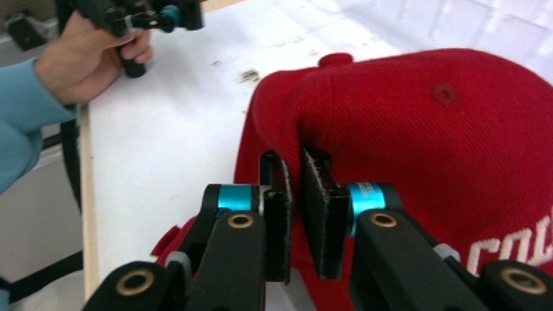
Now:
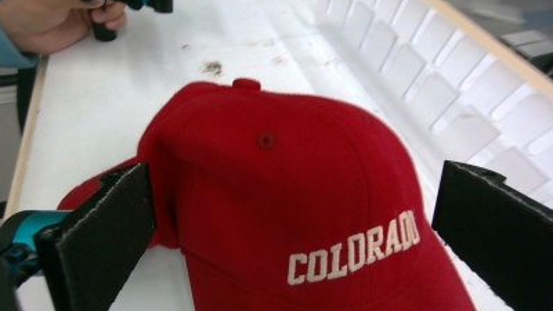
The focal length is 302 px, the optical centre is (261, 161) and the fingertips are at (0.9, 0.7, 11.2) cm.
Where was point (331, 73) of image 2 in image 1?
[373, 53]
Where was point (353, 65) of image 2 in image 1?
[393, 40]
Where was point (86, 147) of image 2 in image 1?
[148, 181]
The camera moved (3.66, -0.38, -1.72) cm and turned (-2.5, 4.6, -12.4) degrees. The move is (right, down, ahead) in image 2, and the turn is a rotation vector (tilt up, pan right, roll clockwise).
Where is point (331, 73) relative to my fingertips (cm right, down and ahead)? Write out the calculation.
In image 1: (373, 53)
Lens distortion: small
With the camera's turn undone = (373, 53) rotated by (2.5, -4.6, 12.4) degrees = (369, 65)
Shift in x = 369 − 331 = 38 px
Pixels from centre = 369 − 261 = 108 px
Depth = (focal length × move right − pixels from centre × move ahead) ÷ shift = (302 × 3.66 − 108 × (-1.72)) ÷ 38 = (1105.32 − (-185.76)) ÷ 38 = 1291.08 ÷ 38 = 34.0 cm
Right of the camera = (x − centre x) × depth ÷ focal length = (331 − 261) × 34.0 ÷ 302 = 7.9 cm
Down from the camera = (y − centre y) × depth ÷ focal length = (73 − 161) × 34.0 ÷ 302 = -9.9 cm
Offset = (right, down, depth) − fingertips = (7.9, -9.9, 34.0) − (0.9, 0.7, 11.2) = (7.0, -10.6, 22.8) cm
Between the fingers? no
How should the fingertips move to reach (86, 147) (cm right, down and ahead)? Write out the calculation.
In image 1: (148, 181)
Lens distortion: small
With the camera's turn undone = (148, 181) rotated by (2.5, -4.6, 12.4) degrees = (119, 140)
Shift in x = 119 − 86 = 33 px
Pixels from centre = 119 − 261 = -142 px
Depth = (focal length × move right − pixels from centre × move ahead) ÷ shift = (302 × 3.66 − (-142) × (-1.72)) ÷ 33 = (1105.32 − 244.24) ÷ 33 = 861.08 ÷ 33 = 26.1 cm
Right of the camera = (x − centre x) × depth ÷ focal length = (86 − 261) × 26.1 ÷ 302 = -15.1 cm
Down from the camera = (y − centre y) × depth ÷ focal length = (147 − 161) × 26.1 ÷ 302 = -1.2 cm
Offset = (right, down, depth) − fingertips = (-15.1, -1.2, 26.1) − (0.9, 0.7, 11.2) = (-16.0, -1.9, 14.9) cm
Between the fingers? no
